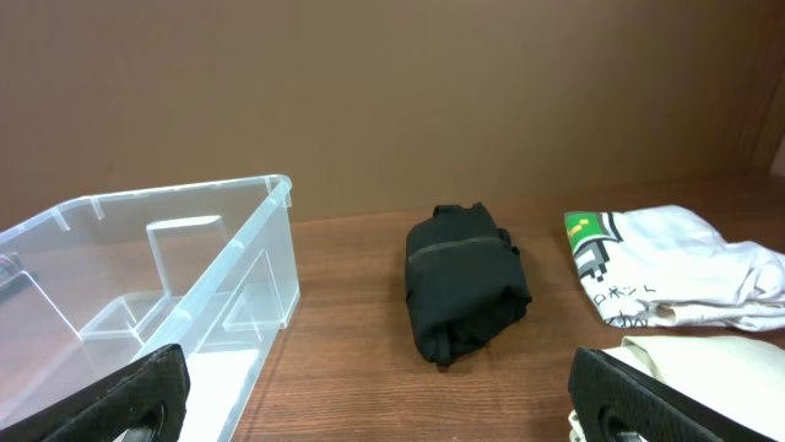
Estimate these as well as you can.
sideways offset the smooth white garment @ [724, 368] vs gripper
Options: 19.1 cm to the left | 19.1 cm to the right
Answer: 19.1 cm to the right
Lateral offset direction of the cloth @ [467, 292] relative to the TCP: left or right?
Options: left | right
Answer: right
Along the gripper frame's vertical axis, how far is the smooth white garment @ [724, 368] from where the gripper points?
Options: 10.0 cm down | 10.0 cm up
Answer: 10.0 cm down
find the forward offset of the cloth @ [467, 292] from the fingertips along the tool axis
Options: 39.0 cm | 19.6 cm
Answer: 19.6 cm
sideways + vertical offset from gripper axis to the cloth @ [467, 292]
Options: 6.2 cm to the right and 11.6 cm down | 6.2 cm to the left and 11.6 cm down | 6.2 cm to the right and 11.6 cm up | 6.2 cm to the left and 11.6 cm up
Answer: 6.2 cm to the right and 11.6 cm down
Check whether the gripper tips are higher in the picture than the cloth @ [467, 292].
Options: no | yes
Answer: no
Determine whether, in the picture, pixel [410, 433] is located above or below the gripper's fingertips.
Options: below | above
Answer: below
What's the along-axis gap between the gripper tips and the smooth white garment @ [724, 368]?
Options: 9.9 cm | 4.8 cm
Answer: 9.9 cm
